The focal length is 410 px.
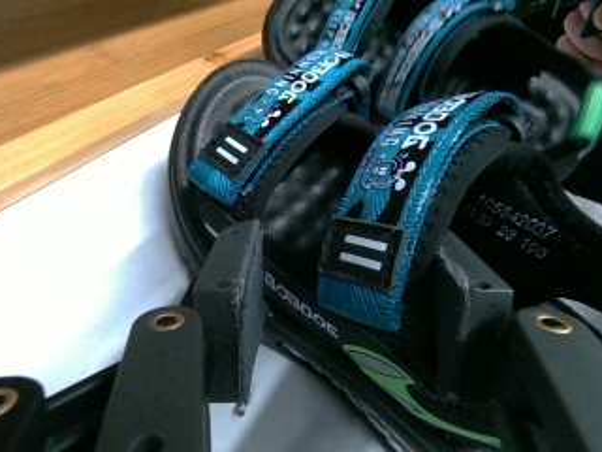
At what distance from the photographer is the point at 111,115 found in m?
0.187

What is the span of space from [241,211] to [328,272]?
0.121ft

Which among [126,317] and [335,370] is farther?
[126,317]

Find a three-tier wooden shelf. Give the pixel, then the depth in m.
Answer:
(40, 121), 0.177 m

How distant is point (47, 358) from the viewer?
0.123 m

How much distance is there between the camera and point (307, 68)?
126 millimetres

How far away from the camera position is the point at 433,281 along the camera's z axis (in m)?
0.083

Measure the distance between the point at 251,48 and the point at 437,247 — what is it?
0.227m

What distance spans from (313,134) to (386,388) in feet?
0.235

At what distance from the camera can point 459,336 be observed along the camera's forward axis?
72 mm

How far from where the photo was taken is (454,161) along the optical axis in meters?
0.086

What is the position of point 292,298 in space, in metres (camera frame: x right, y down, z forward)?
(-0.002, 0.019, 0.109)

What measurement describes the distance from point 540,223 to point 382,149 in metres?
0.059

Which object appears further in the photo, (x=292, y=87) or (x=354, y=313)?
(x=292, y=87)

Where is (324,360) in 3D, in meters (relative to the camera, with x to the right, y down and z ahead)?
(0.007, 0.038, 0.115)

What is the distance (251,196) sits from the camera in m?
0.111

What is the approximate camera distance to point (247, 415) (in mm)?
129

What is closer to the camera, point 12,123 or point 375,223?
point 375,223
